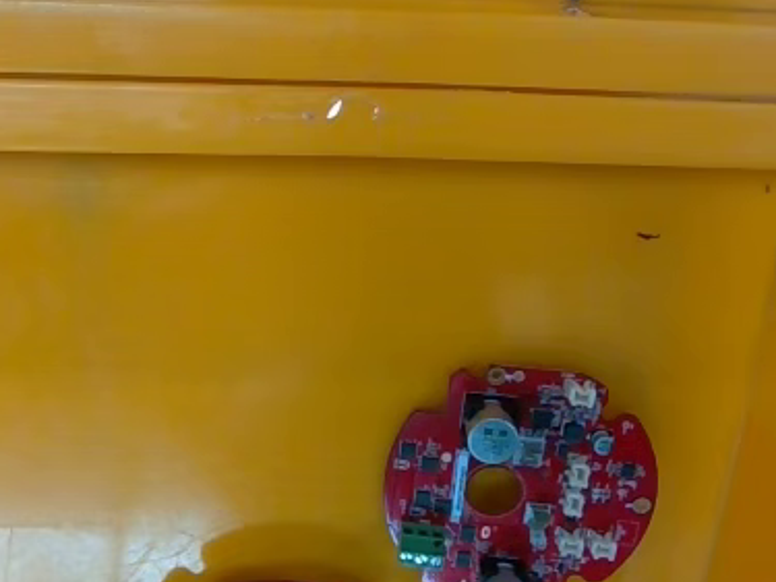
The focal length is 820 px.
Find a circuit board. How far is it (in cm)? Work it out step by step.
Pixel: (559, 487)
Endpoints: (394, 448), (645, 523)
Size in the image = √((645 − 394)² + (523 − 448)²) = 262 px
Physical size ≈ 9.0 cm
Distance = focal length × physical size / size in the image = 820 × 9.0 / 262 = 28.2 cm
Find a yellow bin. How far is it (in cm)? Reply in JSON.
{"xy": [183, 92], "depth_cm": 17.2}
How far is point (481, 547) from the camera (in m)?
0.284
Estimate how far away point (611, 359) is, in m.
0.273
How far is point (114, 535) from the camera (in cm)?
28.2
